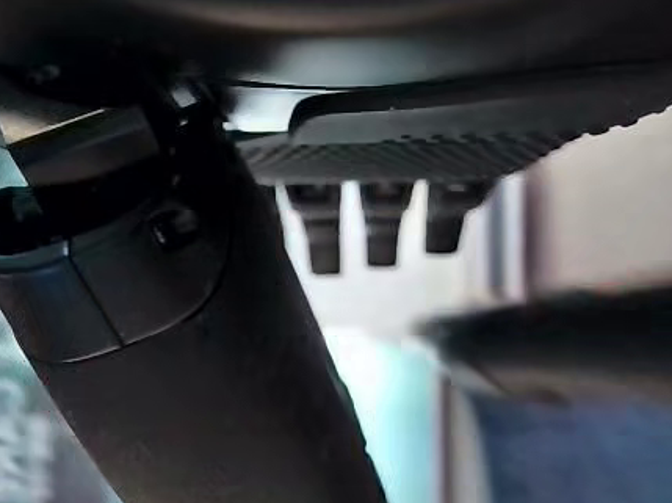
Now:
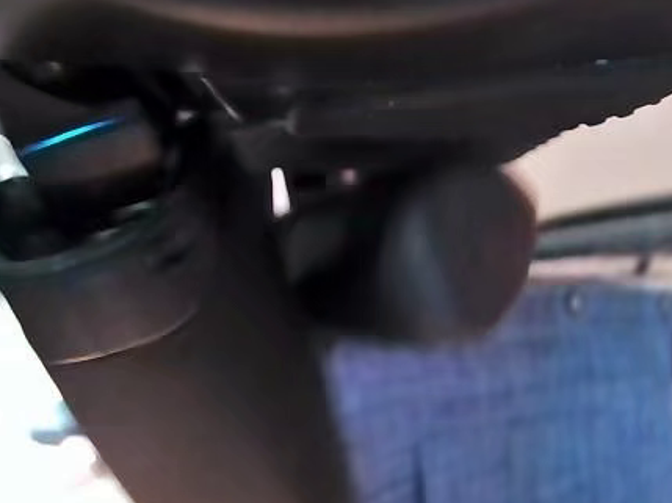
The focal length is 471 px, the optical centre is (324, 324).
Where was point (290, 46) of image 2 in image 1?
on the gripper
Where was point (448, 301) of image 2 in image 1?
moved
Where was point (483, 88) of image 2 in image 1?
on the gripper
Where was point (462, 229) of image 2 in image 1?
moved
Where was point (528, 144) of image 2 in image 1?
on the gripper
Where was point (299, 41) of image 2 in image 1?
on the gripper
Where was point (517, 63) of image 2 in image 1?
on the gripper
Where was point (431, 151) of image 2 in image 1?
on the gripper
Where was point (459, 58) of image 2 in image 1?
on the gripper
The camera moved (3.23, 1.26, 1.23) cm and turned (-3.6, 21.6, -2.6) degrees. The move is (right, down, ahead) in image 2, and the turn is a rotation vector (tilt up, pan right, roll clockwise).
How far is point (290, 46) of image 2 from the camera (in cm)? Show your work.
Match in image 1: it moves with the camera, so can't triangulate
Estimated depth ≈ 4.4 cm
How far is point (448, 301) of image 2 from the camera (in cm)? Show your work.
Match in image 1: it moved, so can't triangulate
Estimated depth ≈ 7.6 cm
